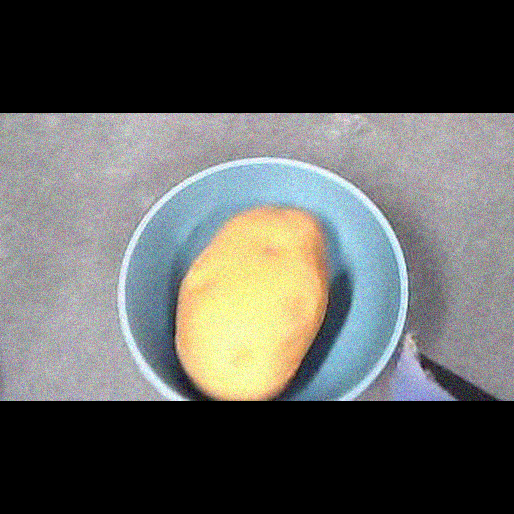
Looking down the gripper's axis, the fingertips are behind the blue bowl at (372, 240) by 176 millimetres.
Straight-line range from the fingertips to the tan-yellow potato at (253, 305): 162 millimetres.
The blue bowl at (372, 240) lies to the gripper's right.
